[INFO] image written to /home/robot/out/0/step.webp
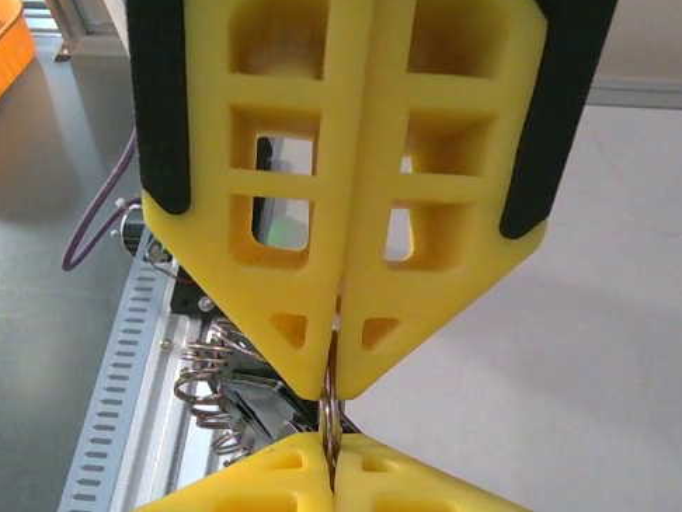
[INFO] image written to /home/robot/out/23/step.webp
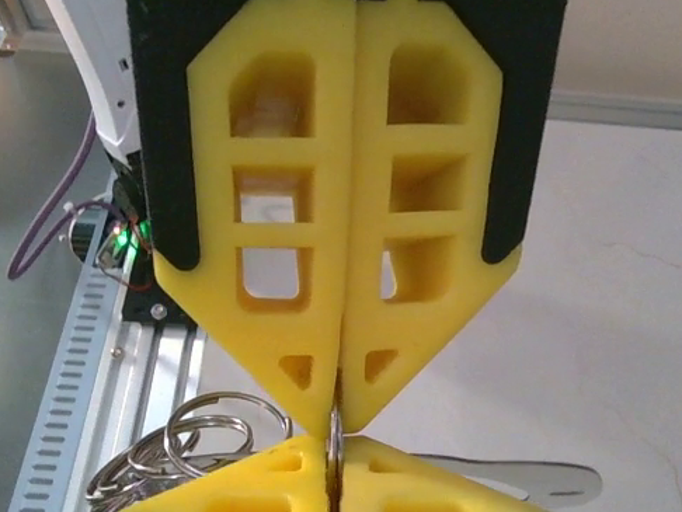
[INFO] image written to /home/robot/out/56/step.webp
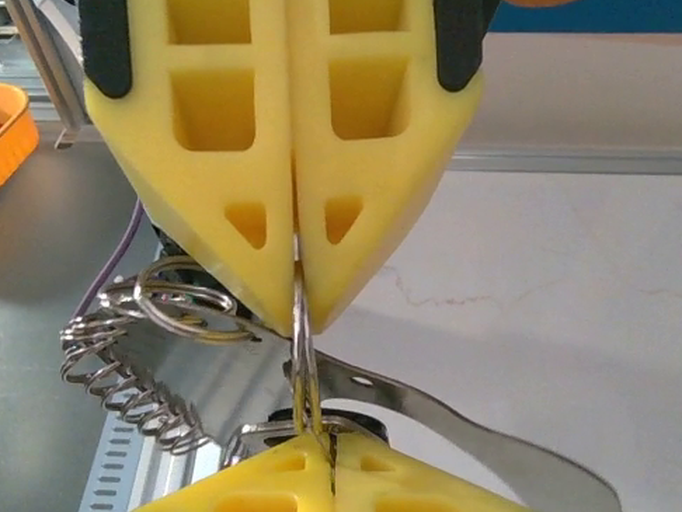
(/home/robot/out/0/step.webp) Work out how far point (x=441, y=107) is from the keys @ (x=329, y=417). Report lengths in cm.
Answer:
5 centimeters
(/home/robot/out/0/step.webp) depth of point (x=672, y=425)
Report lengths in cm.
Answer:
46 centimeters
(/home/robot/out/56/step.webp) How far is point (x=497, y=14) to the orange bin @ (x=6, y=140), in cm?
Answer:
61 centimeters
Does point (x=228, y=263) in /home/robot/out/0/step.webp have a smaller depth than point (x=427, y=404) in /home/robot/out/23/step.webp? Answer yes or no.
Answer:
yes
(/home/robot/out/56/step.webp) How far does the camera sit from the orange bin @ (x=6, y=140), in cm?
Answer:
66 centimeters
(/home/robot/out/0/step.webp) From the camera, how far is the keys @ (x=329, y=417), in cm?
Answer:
8 centimeters
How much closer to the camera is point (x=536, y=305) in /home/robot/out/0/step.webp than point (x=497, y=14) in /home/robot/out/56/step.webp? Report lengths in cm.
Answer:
13 centimeters
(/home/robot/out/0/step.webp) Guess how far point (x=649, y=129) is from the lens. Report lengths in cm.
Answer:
64 centimeters
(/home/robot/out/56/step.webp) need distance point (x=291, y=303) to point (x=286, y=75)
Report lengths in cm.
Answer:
3 centimeters
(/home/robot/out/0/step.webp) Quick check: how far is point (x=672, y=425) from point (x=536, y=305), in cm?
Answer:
15 centimeters
